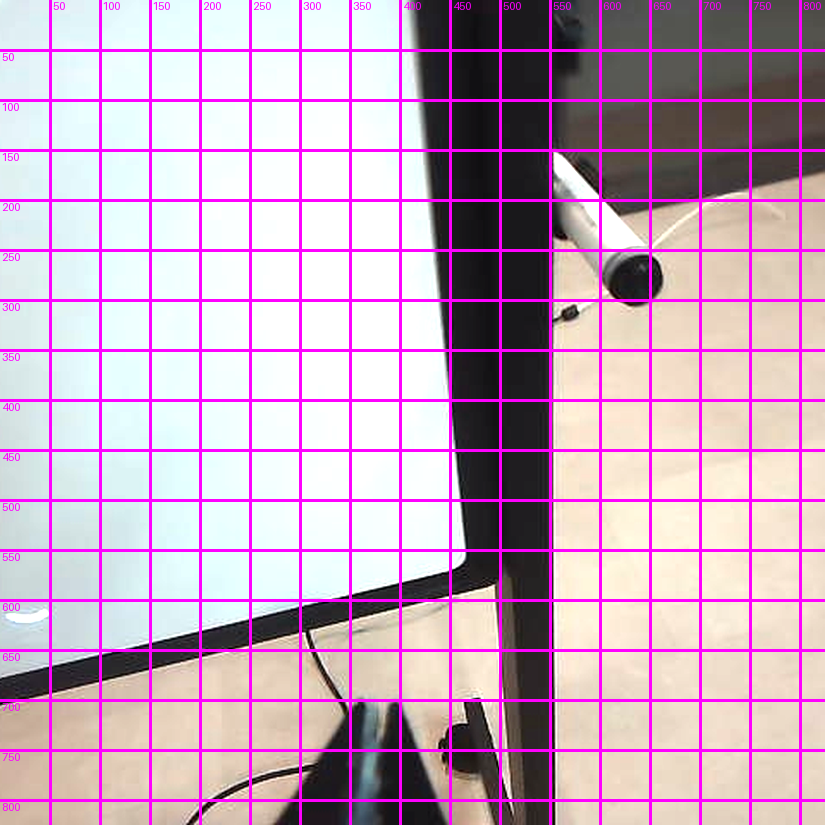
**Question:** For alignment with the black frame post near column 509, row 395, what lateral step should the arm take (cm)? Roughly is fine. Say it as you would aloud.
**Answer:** three centimetres to the right

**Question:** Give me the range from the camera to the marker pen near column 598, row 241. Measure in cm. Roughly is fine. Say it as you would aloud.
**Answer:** twenty-three centimetres

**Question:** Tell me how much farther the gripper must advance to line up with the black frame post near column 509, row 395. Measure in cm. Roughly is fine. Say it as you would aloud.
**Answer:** nineteen centimetres

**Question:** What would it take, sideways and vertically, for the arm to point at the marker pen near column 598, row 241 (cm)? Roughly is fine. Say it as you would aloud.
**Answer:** five centimetres to the right, one centimetre up

